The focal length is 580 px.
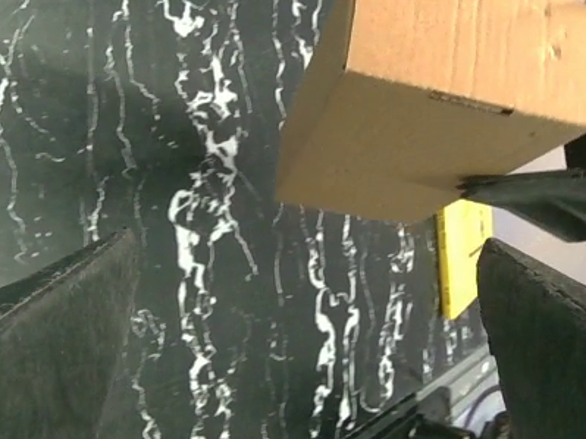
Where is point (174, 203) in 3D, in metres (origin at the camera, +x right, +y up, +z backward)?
(-0.070, 0.010, -0.341)

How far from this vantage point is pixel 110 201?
0.306m

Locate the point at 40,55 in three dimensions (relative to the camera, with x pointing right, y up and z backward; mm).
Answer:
(-120, 78, -270)

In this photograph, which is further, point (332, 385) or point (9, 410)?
point (332, 385)

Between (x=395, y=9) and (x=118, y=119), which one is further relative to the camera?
(x=118, y=119)

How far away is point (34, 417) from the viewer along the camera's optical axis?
0.099 meters

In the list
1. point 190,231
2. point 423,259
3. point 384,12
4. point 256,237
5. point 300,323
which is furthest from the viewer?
point 423,259

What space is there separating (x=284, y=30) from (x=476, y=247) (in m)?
0.419

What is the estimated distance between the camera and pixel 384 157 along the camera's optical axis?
25.5cm

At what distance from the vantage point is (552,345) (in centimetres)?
10.1

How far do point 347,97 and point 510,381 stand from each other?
115 mm

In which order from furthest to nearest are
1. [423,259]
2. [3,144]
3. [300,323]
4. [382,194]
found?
[423,259]
[300,323]
[382,194]
[3,144]

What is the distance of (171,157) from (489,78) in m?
0.201

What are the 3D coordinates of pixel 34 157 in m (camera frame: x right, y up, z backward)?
(-0.121, 0.029, -0.272)

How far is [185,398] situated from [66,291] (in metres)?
0.263

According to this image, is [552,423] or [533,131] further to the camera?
[533,131]

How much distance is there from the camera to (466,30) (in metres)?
0.193

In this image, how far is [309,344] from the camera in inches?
17.94

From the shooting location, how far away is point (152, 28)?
32.1 cm

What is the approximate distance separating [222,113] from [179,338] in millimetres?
142

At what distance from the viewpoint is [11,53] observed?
0.259 m

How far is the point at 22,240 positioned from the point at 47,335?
0.611 ft

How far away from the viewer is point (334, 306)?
484mm
